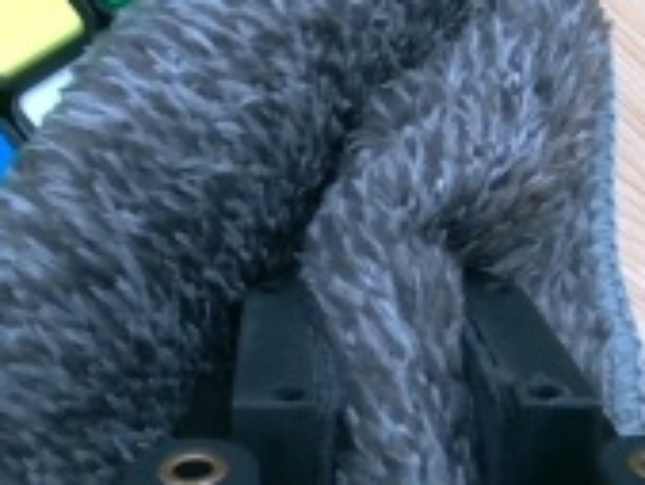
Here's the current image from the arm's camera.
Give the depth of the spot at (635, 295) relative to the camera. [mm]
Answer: Depth: 238 mm.
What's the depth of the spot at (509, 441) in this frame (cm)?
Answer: 7 cm.
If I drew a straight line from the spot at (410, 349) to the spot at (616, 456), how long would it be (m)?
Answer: Somewhere around 0.02 m.
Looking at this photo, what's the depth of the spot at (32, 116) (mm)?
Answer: 121 mm.
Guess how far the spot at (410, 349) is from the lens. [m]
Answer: That's 0.08 m.
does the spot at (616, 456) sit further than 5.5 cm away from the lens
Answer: Yes.
